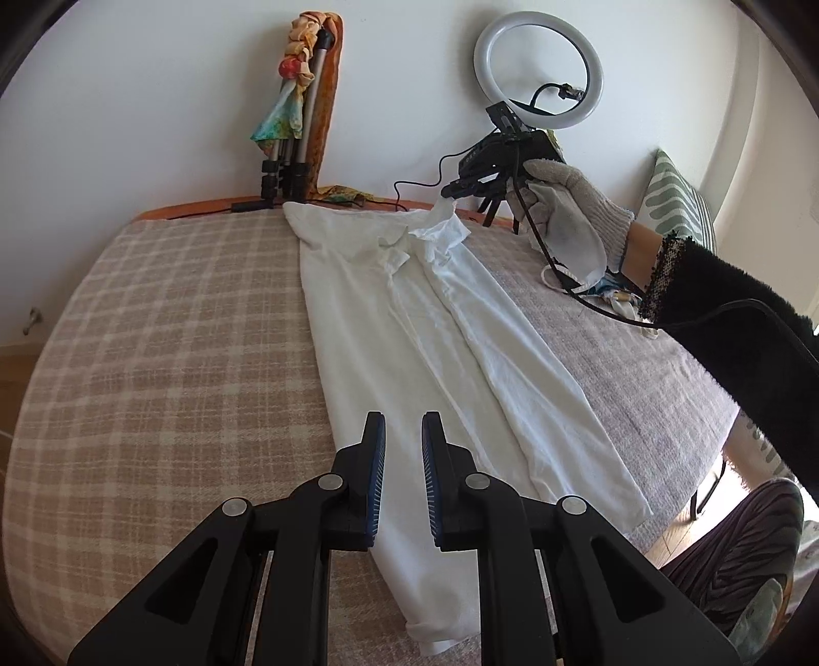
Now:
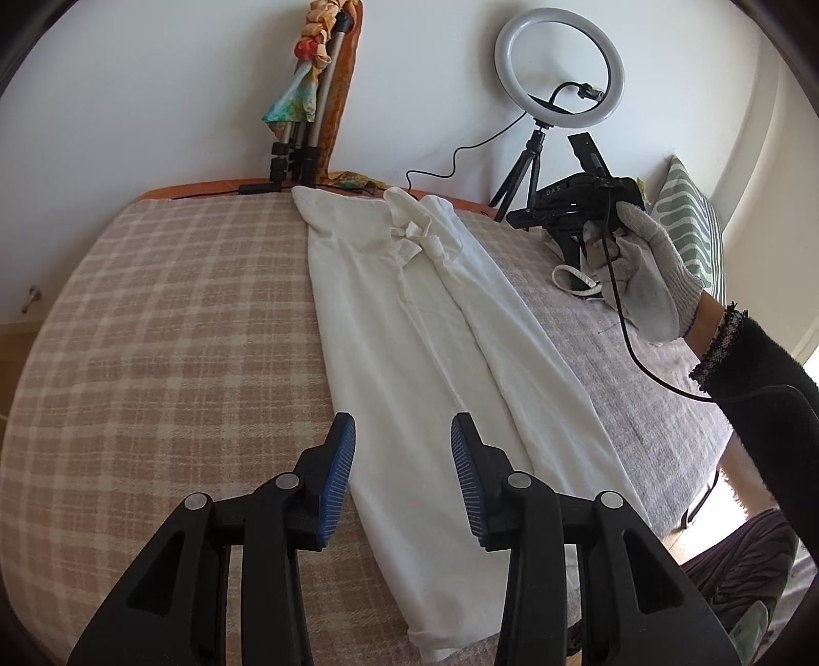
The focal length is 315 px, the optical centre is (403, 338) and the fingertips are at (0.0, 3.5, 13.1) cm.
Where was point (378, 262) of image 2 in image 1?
[367, 271]
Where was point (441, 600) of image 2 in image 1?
[438, 592]
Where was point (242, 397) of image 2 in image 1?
[240, 403]
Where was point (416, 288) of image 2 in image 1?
[405, 294]
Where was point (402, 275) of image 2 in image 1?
[391, 283]
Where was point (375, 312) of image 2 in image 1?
[366, 318]
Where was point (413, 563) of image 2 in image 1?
[409, 557]
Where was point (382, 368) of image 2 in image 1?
[373, 371]
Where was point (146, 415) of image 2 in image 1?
[148, 423]
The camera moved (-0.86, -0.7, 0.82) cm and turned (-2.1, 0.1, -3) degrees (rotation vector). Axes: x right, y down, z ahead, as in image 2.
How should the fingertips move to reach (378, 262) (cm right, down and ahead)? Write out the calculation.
Match in image 1: (367, 271)
Lens distortion: small
Without the rotation = (367, 271) rotated by (2.1, -0.1, 3) degrees = (370, 257)
Shift in x = 370 − 378 = -8 px, too small to triangulate
Estimated depth ≈ 32.0 cm
Right of the camera ≈ -2.7 cm
Down from the camera ≈ -8.0 cm
From the fingertips = (right, down, depth) − fingertips = (-2.7, -8.0, 32.0) − (0.0, 3.5, 13.1) = (-2.7, -11.5, 18.9) cm
Between the fingers? no
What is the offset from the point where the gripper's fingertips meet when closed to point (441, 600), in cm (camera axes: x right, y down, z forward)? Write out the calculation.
Match in image 1: (438, 592)
Lens distortion: too large to triangulate
Estimated depth ≈ 13.0 cm
Right of the camera ≈ 2.1 cm
Down from the camera ≈ 14.6 cm
From the fingertips = (right, down, depth) − fingertips = (2.1, 14.6, 13.0) − (0.0, 3.5, 13.1) = (2.1, 11.1, -0.1) cm
Between the fingers? no
